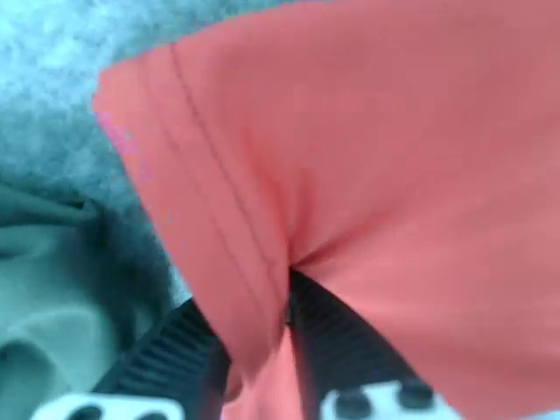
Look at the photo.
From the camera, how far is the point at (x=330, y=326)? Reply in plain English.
In this image, the depth of the point at (x=330, y=326) is roughly 10.0 cm.
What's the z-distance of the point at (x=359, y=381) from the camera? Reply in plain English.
The point at (x=359, y=381) appears at a camera distance of 8.2 cm.
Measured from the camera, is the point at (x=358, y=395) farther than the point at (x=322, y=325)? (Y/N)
N
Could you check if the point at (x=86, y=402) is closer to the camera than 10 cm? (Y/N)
Y
